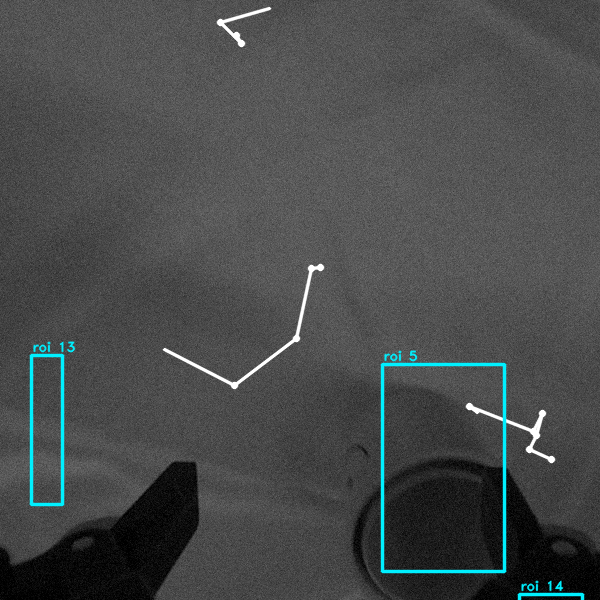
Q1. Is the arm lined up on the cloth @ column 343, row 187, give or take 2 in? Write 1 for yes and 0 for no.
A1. 0

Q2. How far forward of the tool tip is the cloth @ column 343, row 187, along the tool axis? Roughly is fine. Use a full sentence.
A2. The remaining forward travel before the fingers are even with the cloth @ column 343, row 187 is 5 in.

